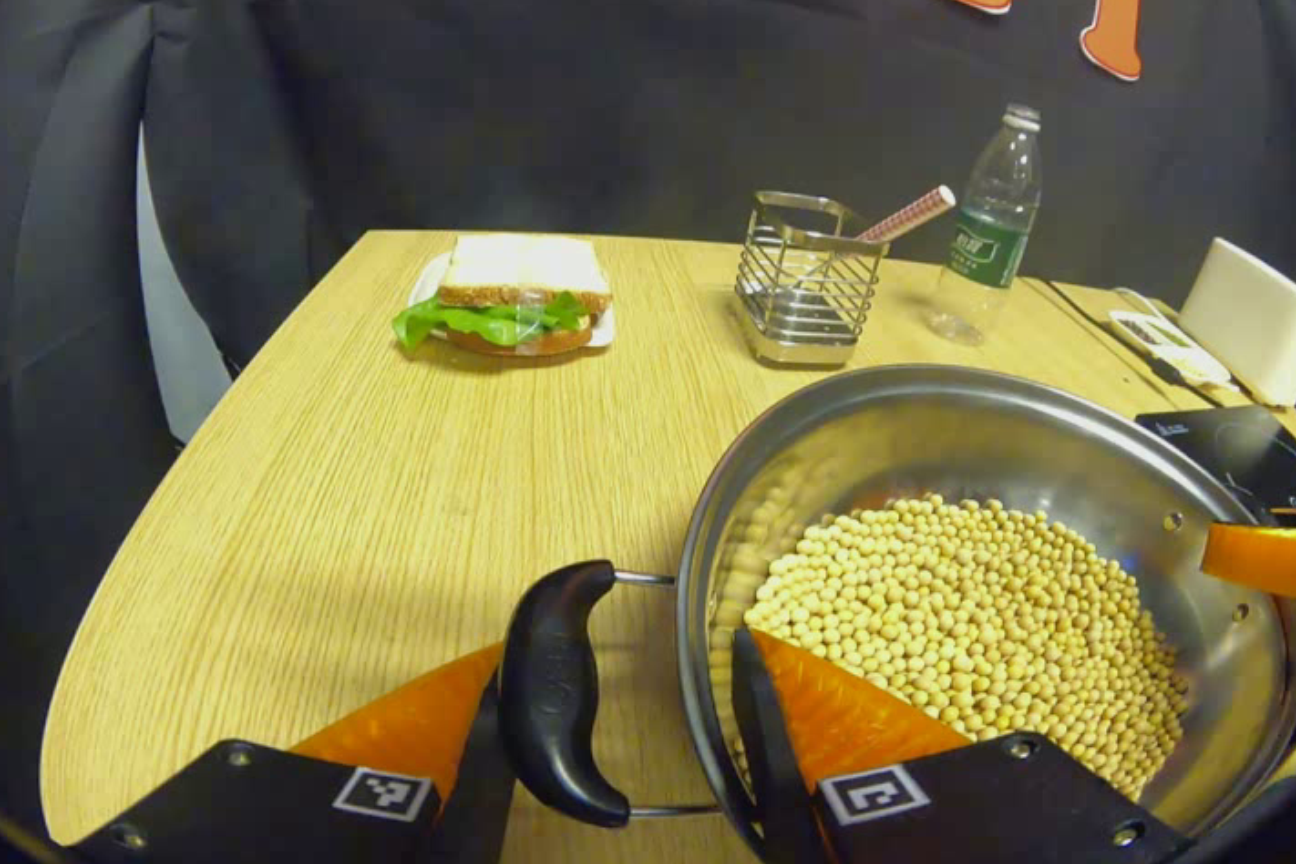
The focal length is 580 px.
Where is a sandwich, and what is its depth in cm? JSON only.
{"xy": [518, 303], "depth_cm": 34.1}
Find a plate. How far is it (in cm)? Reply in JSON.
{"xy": [598, 343], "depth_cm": 36.9}
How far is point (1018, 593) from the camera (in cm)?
19.3
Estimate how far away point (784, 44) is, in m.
0.539
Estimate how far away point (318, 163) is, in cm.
61.0
